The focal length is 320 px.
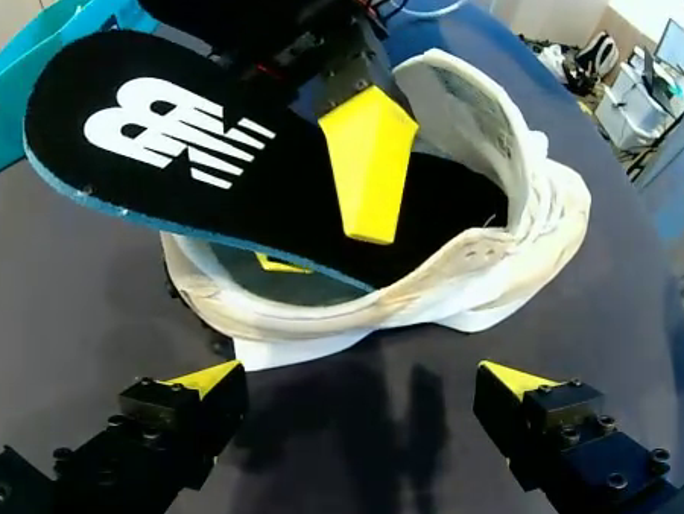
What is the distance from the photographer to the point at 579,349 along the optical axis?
0.650 feet

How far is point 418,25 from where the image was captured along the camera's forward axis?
39.2 cm

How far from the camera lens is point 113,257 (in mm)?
219

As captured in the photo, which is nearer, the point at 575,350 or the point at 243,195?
the point at 243,195

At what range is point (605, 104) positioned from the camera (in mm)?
1396

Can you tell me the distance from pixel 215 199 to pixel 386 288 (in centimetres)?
6.8

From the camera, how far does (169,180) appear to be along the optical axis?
6.0cm

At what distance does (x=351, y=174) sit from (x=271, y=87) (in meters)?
0.07

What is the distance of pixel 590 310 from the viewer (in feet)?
0.69

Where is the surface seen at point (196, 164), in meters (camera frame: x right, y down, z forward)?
(-0.034, -0.021, 0.066)

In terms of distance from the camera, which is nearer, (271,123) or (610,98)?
(271,123)

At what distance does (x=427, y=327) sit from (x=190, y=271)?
15.4 cm

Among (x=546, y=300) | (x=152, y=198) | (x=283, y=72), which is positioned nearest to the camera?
(x=152, y=198)

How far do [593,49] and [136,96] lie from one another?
121.22 inches

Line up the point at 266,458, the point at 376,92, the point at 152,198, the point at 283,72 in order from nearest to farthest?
the point at 152,198 → the point at 376,92 → the point at 283,72 → the point at 266,458

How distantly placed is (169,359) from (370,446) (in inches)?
5.65

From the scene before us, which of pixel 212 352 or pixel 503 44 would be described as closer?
pixel 212 352

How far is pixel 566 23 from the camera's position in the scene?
159.4 cm

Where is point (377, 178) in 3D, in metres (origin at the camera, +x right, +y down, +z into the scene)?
(0.010, -0.021, 0.085)

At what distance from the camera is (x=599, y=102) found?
1.61 m

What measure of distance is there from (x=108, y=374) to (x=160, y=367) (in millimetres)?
50

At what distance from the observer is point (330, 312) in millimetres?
122

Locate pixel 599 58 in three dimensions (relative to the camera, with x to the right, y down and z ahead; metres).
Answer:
(2.073, -1.610, 1.592)
